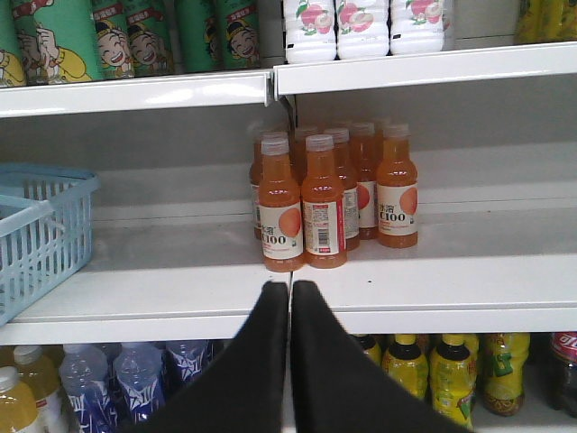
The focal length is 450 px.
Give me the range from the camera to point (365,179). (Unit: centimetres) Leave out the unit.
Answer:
73.5
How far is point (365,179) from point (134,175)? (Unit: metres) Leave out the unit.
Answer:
0.467
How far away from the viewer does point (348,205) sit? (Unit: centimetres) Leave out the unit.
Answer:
69.4
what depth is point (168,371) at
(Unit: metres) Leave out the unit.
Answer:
0.765
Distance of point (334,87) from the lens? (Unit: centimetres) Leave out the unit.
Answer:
46.6
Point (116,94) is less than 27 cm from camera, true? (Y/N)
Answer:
N
